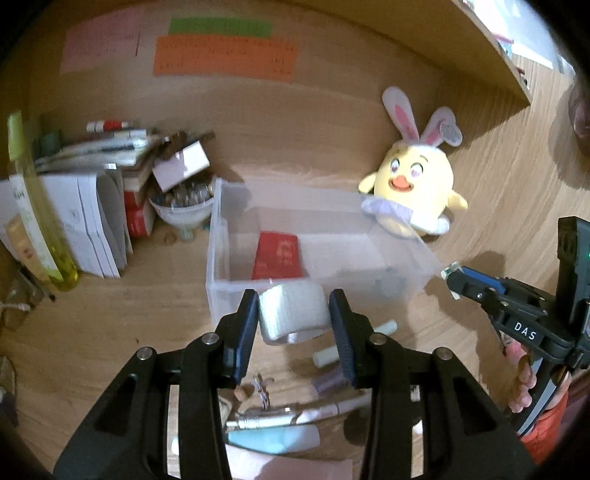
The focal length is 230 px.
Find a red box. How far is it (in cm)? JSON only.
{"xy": [277, 252], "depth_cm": 29.1}
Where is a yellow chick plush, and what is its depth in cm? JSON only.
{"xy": [415, 175], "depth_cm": 32.5}
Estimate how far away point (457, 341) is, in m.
0.233
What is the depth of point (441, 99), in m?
0.337
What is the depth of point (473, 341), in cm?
23.3
